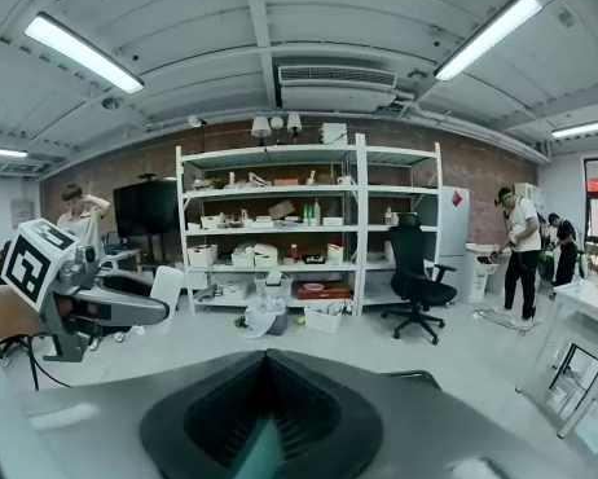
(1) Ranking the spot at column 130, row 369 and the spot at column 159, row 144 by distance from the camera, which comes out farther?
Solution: the spot at column 159, row 144
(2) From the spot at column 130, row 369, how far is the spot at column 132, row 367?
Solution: That's roughly 0.04 metres.
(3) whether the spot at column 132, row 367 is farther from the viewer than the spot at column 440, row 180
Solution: No
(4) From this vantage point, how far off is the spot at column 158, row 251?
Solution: Looks like 2.45 metres.
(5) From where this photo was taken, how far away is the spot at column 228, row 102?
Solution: Maybe 2.42 metres.
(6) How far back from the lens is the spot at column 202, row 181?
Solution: It's 2.02 metres away.
